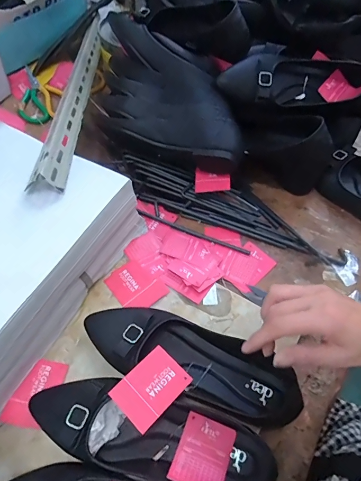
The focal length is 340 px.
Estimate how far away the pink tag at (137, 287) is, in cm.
47.4
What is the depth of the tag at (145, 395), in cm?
36.9
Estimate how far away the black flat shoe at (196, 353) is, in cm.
41.0
